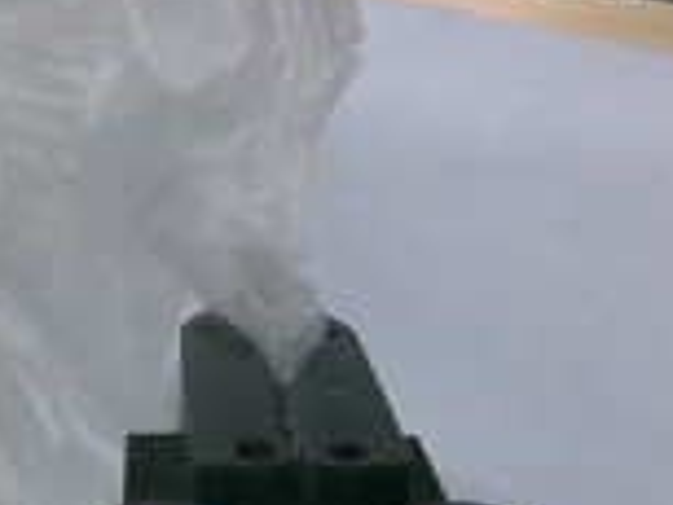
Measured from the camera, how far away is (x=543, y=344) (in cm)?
25.3

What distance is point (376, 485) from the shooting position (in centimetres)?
8.1

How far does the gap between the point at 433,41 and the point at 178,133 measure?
25.4 cm

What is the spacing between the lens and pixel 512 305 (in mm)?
265

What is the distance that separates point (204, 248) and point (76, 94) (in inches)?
1.42

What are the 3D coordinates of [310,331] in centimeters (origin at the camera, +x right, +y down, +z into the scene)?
(-0.3, 0.9, 11.0)

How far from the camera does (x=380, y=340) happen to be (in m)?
0.258

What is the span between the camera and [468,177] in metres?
0.309

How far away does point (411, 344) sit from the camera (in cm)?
25.6

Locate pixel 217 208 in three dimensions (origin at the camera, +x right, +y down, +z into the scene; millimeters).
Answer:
(-16, -6, 127)

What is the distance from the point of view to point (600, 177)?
30.4cm

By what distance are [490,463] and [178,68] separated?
0.427 feet

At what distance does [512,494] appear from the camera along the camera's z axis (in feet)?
0.717

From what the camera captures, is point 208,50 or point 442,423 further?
point 442,423

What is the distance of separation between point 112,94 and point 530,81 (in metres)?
0.233

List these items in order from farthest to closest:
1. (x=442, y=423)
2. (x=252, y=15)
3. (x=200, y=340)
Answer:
(x=442, y=423)
(x=252, y=15)
(x=200, y=340)

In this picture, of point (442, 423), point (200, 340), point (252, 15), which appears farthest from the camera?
point (442, 423)

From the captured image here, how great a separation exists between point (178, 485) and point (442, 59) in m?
0.299

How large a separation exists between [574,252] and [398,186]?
5.8 cm

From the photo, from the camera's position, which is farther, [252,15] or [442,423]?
[442,423]

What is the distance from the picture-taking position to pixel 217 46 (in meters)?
0.137

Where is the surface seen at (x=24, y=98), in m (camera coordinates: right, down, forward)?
(-0.048, -0.024, 0.144)
